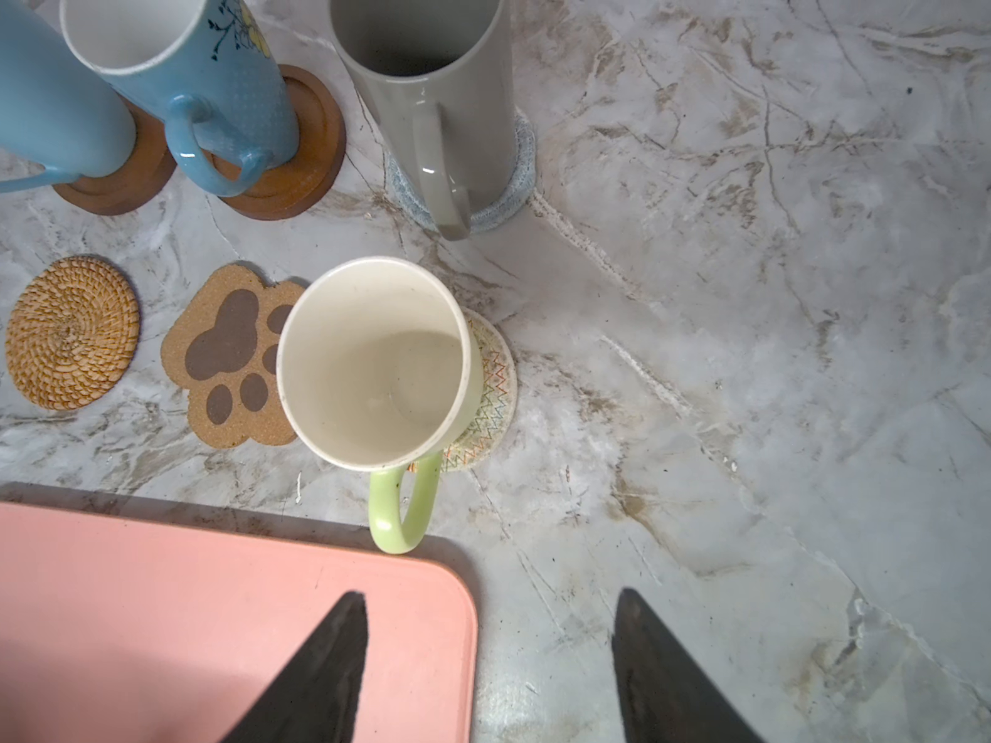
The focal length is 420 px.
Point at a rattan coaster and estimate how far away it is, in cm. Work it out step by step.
Location: (71, 332)
Endpoints: (30, 400), (114, 268)
Apparent span = sqrt((114 - 30)^2 + (400 - 268)^2) = 156 px
True span: about 10.7 cm
Depth = focal length * true span / apparent span = 420 * 10.7 / 156 = 28.8 cm
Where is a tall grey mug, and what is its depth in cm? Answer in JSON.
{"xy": [431, 84], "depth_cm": 17.5}
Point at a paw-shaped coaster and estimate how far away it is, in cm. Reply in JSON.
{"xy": [226, 352], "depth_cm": 29.2}
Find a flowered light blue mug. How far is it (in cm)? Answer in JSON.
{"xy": [204, 77], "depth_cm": 21.5}
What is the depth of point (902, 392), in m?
0.248
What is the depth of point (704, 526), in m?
0.251
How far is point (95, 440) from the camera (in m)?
0.302
